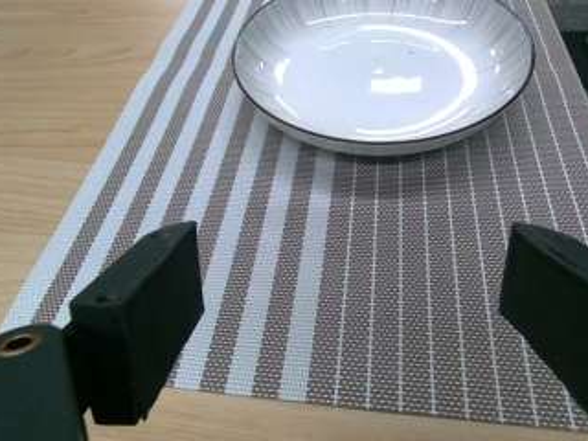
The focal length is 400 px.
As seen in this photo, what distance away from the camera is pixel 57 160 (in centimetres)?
26.3

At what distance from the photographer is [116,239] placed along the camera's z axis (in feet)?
0.725

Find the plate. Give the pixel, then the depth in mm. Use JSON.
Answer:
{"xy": [383, 70], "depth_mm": 268}

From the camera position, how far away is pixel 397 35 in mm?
285

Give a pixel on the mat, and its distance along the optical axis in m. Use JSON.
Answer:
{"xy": [362, 276], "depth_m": 0.189}

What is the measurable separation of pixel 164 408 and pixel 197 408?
14mm

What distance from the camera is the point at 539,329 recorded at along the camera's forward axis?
7.8cm

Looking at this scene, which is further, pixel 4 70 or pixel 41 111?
pixel 4 70

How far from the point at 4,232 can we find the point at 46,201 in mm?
27

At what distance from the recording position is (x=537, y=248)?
0.255 ft

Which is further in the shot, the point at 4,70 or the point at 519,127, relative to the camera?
the point at 4,70

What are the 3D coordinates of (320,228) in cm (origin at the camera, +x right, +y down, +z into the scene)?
(1.4, 0.4, 20.8)

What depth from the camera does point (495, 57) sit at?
0.811ft

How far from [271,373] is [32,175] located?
0.659 feet

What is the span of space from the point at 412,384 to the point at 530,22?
0.286 m

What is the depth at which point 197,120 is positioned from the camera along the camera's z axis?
26.9 cm

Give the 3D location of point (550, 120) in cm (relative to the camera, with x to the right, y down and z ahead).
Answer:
(15.5, -6.1, 23.1)

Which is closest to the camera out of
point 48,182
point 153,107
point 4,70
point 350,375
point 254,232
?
point 350,375

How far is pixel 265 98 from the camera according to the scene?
0.814ft
